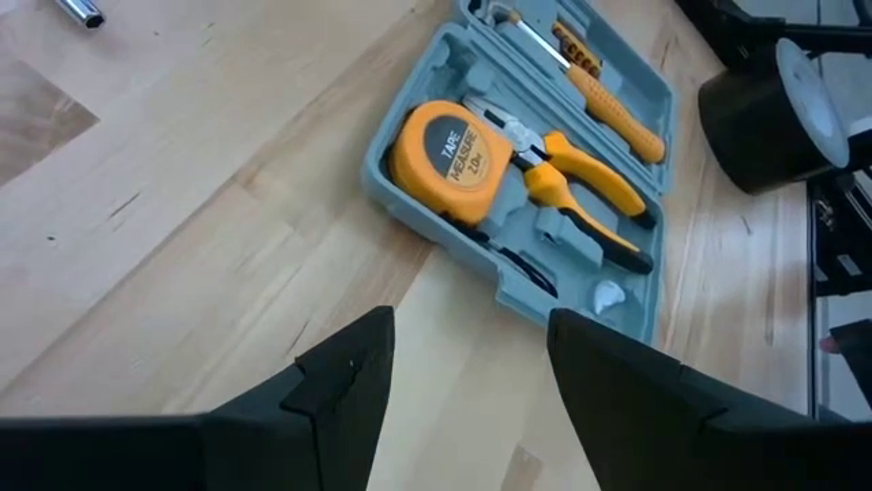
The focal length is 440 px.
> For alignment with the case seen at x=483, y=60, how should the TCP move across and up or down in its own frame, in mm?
You'd move 15 millimeters to the right and 72 millimeters up.
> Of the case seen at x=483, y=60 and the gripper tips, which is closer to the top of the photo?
The case seen at x=483, y=60 is nearer the top of the photo than the gripper tips.
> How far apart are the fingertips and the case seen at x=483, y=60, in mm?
It measures 201 millimeters.
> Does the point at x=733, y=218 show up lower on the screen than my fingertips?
No.
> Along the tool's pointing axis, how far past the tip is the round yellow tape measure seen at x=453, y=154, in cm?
12.6 centimeters in the pointing direction.
